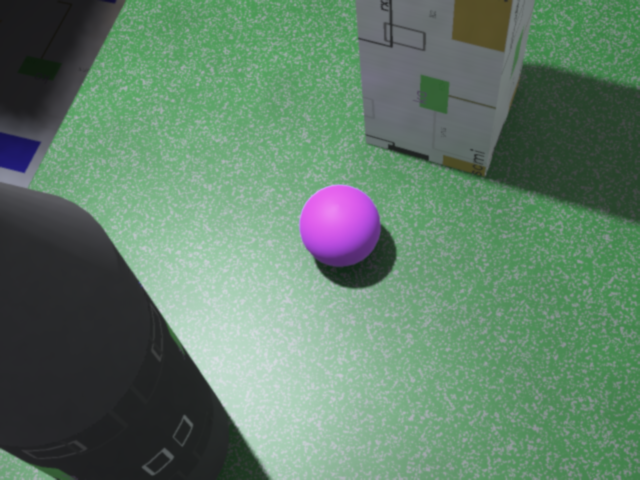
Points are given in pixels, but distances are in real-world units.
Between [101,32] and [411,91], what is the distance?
4.308 ft

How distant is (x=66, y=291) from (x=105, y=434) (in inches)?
2.84

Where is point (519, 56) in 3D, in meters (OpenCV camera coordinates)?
(0.106, -0.098, 0.460)

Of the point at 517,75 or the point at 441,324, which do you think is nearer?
the point at 441,324

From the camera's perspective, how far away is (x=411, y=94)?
441mm

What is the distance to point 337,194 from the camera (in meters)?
0.439

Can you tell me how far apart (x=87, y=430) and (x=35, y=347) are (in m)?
0.054

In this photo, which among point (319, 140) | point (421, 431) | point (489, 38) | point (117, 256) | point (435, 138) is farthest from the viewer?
point (319, 140)

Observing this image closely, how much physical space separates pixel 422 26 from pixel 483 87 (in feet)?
0.149

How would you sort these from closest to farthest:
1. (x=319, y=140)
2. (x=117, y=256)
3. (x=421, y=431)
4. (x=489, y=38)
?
(x=117, y=256), (x=489, y=38), (x=421, y=431), (x=319, y=140)

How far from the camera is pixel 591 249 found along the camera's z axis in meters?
0.458

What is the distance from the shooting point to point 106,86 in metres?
0.536

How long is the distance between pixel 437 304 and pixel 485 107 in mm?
105

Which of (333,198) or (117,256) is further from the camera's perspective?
(333,198)

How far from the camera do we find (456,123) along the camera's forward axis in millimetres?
448

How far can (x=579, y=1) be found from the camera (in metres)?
0.533

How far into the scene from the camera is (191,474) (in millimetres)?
386

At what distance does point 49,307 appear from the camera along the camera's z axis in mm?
240

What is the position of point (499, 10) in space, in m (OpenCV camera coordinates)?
(0.076, -0.097, 0.364)

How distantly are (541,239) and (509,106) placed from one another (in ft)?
0.274

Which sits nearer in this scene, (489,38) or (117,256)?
(117,256)

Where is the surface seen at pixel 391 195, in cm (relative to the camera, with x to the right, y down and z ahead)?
(4.0, -2.5, 48.3)

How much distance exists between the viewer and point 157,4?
1.845 ft
